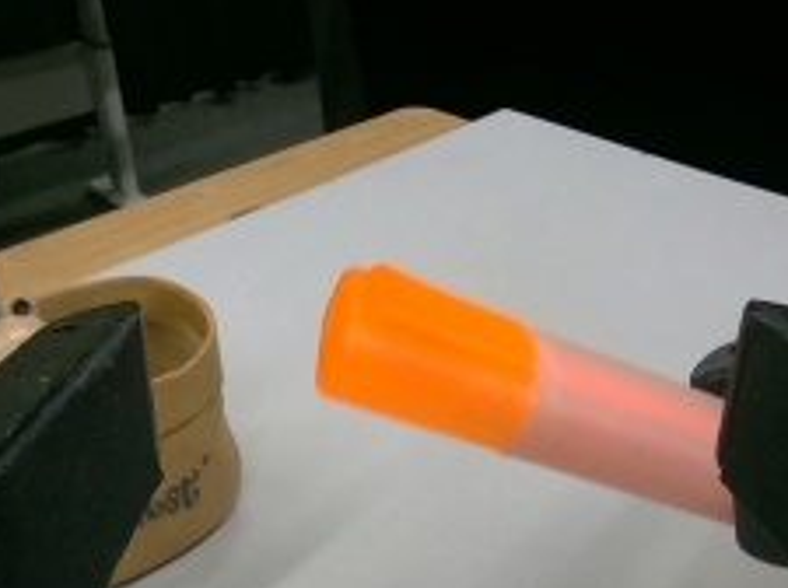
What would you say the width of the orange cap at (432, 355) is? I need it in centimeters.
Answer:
I'd estimate 2.3 cm.
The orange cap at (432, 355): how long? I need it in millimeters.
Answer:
It's 37 mm long.
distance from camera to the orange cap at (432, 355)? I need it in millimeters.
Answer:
Maybe 125 mm.
